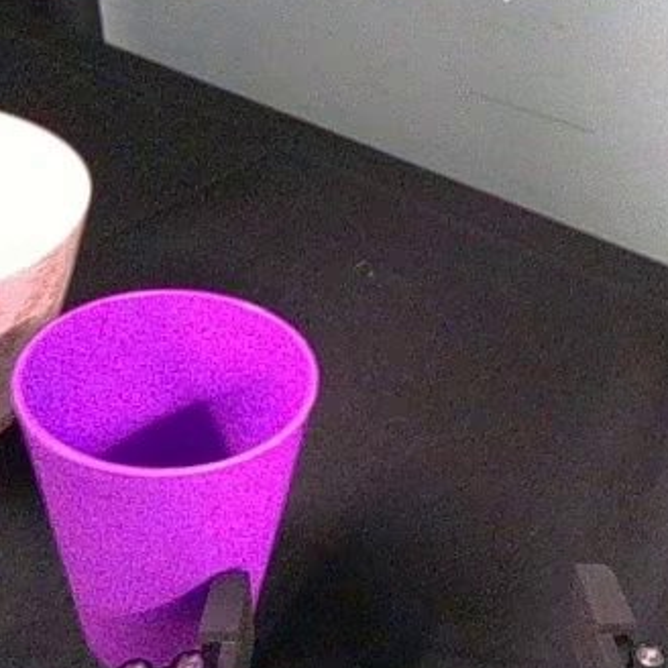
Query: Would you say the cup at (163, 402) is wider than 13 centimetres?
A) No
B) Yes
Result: A
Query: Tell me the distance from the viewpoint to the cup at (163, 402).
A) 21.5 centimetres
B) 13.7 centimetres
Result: A
